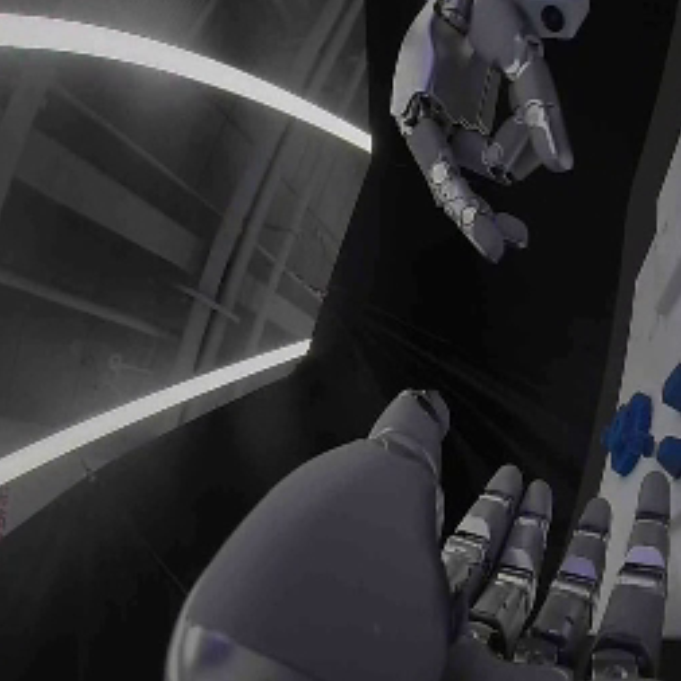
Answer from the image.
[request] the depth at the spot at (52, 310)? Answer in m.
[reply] Approximately 2.179 m
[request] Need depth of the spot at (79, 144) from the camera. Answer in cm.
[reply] Approximately 197.8 cm
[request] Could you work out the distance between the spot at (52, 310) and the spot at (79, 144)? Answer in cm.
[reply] Approximately 91.2 cm
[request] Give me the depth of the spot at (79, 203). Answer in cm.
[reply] Approximately 202.8 cm
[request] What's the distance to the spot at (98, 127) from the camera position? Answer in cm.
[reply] Approximately 205.2 cm
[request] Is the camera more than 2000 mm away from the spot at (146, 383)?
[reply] Yes
